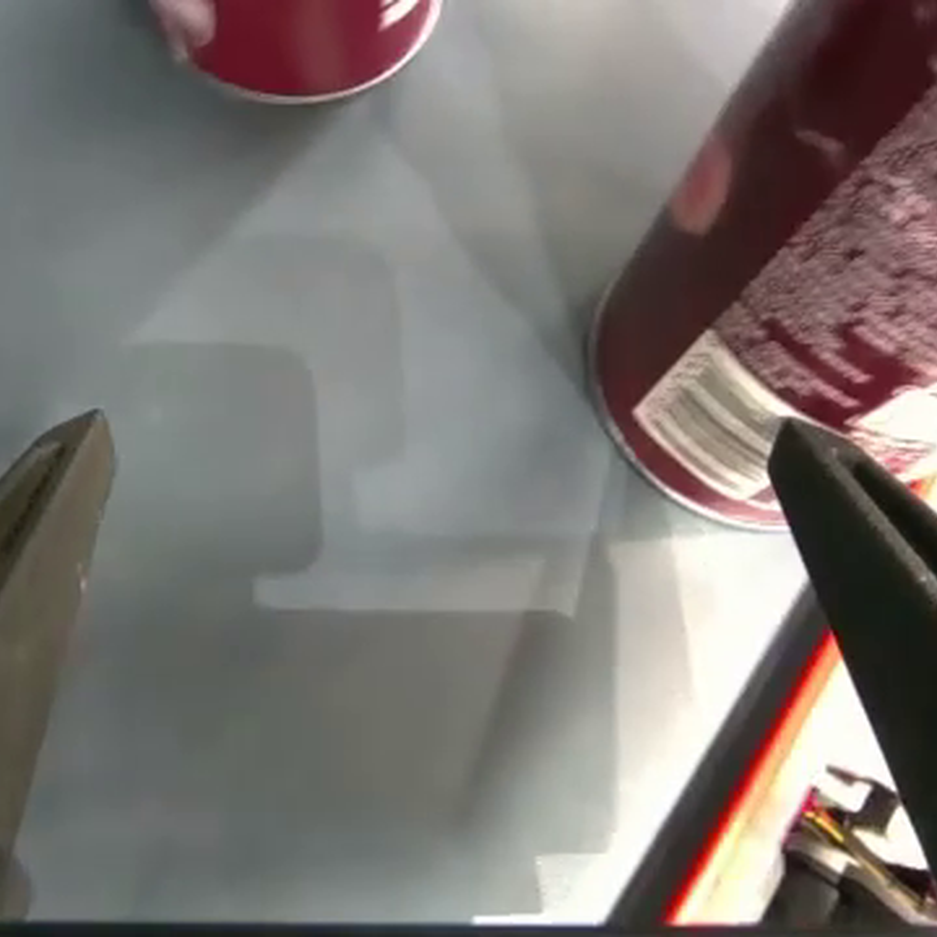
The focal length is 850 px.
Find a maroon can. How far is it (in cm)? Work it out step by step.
Location: (290, 50)
Opposite edges: (178, 52), (415, 52)
Size in the image = 415 - 178 = 237 px
Actual size ~ 5.3 cm
Distance = focal length * actual size / size in the image = 850 * 5.3 / 237 = 19.0 cm
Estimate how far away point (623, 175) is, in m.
0.19
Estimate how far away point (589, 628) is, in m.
0.16
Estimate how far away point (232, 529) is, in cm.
16.3
